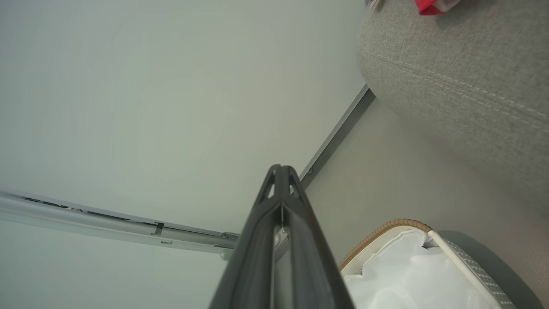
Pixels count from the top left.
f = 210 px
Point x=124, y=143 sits 611 mm from the camera.
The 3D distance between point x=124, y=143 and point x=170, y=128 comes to 143 mm.
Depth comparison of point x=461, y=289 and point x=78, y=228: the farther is point x=78, y=228.
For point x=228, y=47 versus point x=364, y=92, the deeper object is point x=364, y=92.
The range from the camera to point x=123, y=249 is 633 mm.
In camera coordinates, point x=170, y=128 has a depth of 614 mm.
